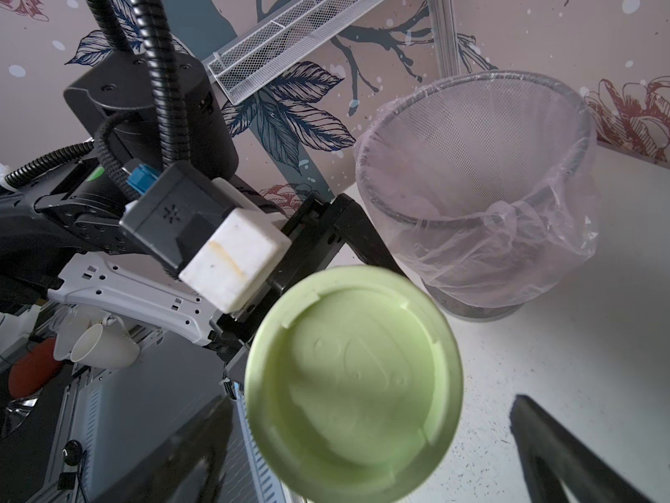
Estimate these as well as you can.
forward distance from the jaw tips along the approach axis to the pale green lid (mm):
13
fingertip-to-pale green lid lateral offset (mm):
left: 6
